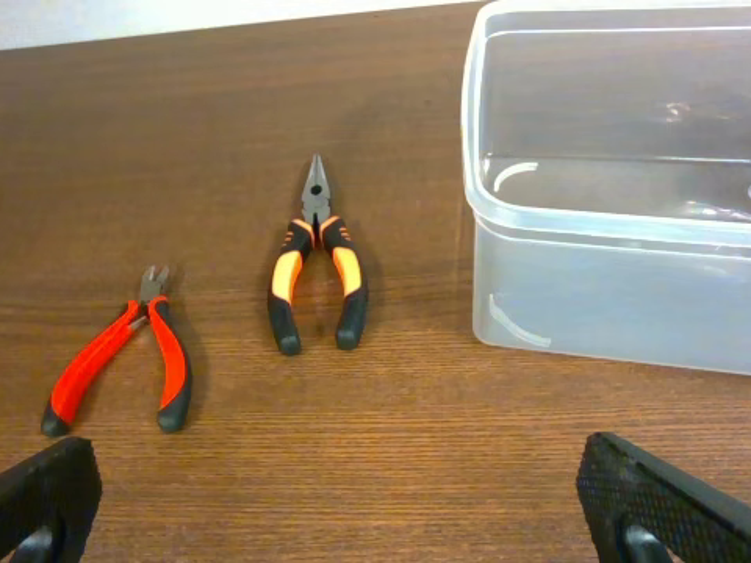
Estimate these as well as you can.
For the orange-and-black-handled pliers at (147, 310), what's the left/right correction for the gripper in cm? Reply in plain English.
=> It's 11.0 cm to the left.
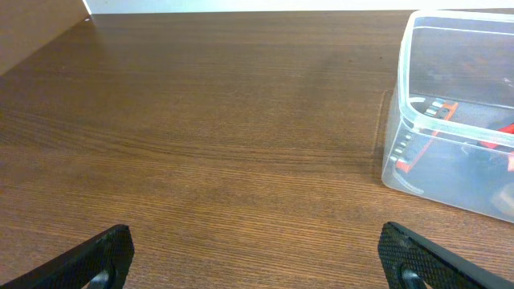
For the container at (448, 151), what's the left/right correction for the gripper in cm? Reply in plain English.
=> It's 13.7 cm to the right.
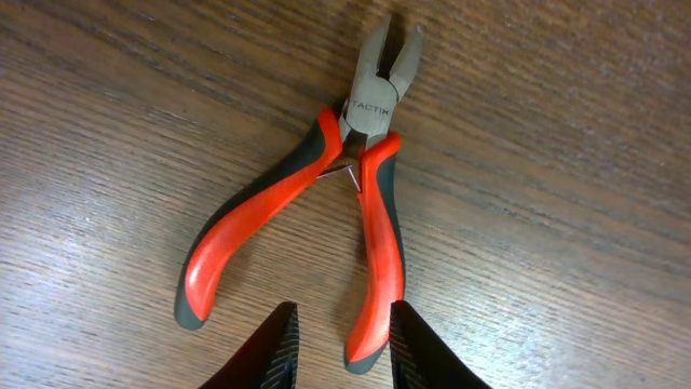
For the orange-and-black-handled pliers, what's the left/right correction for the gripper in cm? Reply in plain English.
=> It's 2.2 cm to the left.
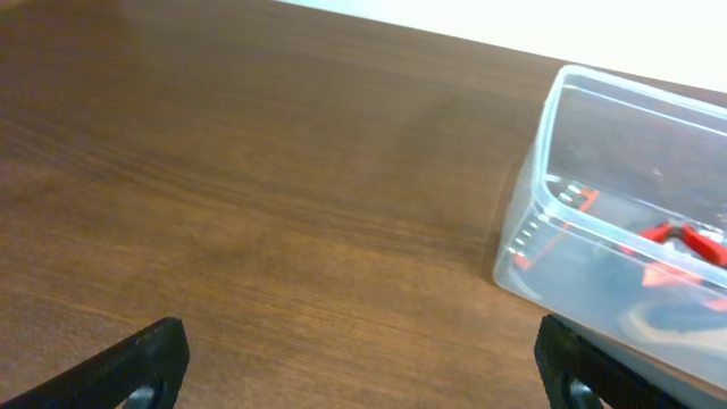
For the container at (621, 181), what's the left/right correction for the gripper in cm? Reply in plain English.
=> It's 24.4 cm to the right.
